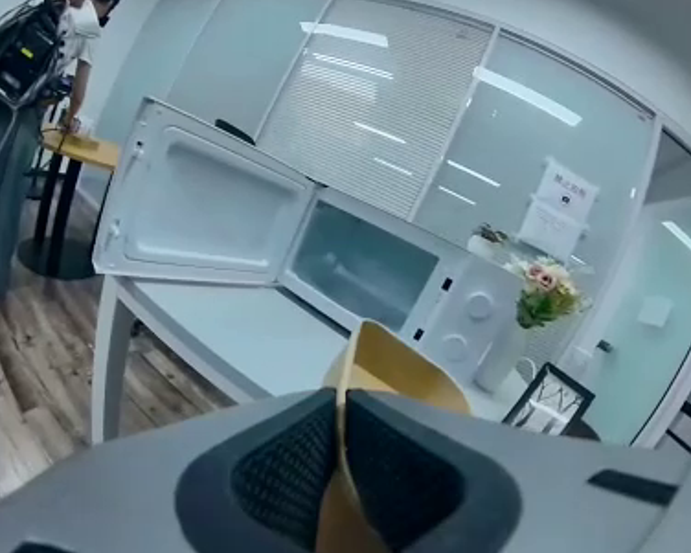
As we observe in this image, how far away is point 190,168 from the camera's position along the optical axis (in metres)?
0.339

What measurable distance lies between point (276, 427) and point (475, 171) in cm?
151.7

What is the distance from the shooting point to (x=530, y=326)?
0.563m

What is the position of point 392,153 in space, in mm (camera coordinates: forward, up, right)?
(1389, 656, 255)

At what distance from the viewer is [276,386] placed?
320mm

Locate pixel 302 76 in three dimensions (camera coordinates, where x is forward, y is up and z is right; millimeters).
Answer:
(1468, 1247, -262)

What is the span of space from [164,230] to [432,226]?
126.4cm

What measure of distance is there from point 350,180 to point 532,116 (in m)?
1.061

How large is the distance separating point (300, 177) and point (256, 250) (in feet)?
0.546

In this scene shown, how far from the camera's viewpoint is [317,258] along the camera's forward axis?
585 millimetres

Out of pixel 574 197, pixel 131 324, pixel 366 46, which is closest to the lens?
pixel 131 324

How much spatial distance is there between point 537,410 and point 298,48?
210.9 cm

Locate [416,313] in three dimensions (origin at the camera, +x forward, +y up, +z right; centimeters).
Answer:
(48.7, -6.6, 12.6)

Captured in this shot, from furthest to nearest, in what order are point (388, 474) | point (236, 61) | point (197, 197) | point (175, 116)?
point (236, 61) > point (197, 197) > point (175, 116) > point (388, 474)

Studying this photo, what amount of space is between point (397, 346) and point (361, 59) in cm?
177.3

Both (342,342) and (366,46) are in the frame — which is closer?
(342,342)

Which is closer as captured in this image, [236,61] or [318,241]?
[318,241]

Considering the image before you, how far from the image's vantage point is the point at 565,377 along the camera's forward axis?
0.428 m

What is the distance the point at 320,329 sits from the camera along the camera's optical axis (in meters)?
0.523

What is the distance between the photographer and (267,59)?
1513 millimetres

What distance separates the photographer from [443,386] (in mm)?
206

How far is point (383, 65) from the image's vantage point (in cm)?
134.7

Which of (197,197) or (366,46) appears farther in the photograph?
(366,46)
